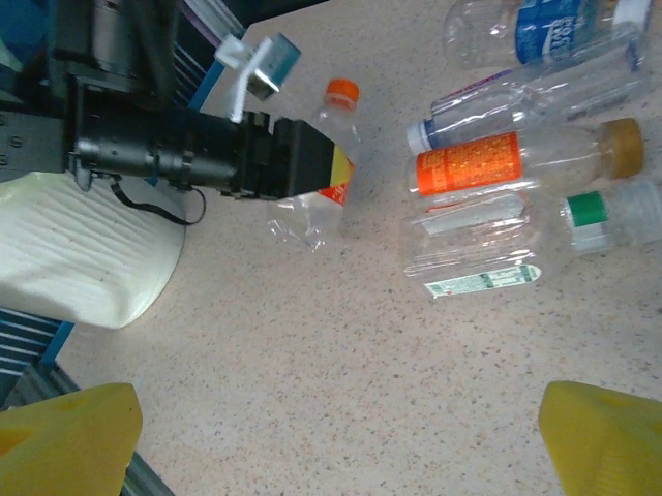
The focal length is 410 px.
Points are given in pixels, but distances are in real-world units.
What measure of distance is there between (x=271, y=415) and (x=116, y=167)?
246 millimetres

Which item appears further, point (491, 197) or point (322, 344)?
point (322, 344)

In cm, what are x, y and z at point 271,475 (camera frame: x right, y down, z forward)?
(-5.2, 19.1, 34.3)

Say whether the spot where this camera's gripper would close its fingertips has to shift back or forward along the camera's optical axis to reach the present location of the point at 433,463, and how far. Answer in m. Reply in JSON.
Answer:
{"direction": "forward", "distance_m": 0.187}

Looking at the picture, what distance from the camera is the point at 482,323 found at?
304mm

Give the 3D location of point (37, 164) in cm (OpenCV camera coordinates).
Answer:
(-17.7, -5.3, 24.1)

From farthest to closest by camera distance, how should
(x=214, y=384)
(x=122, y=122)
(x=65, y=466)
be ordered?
(x=214, y=384) → (x=122, y=122) → (x=65, y=466)

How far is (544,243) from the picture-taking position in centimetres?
26.8

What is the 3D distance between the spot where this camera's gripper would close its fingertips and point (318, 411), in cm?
27.4

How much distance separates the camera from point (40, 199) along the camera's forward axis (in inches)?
16.26

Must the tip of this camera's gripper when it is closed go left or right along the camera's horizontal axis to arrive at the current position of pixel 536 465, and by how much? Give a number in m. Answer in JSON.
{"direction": "right", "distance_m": 0.125}

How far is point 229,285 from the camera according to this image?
48.2cm

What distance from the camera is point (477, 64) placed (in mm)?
410

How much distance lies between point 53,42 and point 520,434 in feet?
1.191

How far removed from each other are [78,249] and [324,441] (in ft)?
1.141

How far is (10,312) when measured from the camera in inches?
25.51

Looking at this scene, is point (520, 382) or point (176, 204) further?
point (176, 204)

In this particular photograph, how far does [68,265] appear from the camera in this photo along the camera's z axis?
18.00 inches

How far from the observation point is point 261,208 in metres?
0.514

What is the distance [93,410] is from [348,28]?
0.631 m

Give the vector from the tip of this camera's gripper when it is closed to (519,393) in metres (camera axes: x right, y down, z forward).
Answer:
(0.125, 0.061, 0.178)

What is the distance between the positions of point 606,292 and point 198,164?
0.290 metres

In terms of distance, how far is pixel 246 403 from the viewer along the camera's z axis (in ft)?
1.283

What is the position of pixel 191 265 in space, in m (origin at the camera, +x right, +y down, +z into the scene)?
(-0.189, 0.017, 0.543)

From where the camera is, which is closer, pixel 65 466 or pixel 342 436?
pixel 65 466

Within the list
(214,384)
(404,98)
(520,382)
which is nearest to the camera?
(520,382)
